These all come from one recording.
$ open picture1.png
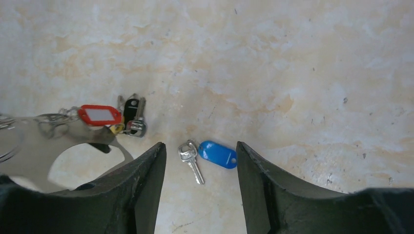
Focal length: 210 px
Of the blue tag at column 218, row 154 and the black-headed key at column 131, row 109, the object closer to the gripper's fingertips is the blue tag.
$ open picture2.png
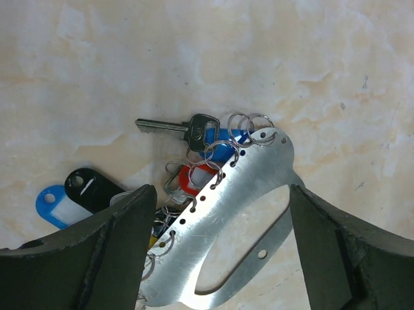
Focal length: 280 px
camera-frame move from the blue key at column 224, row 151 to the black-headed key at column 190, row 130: 0.02 metres to the left, 0.01 metres up and 0.01 metres back
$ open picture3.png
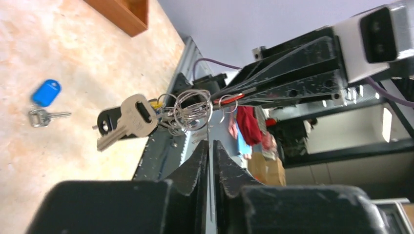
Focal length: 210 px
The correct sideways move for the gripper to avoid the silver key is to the right.
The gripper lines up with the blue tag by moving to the left.
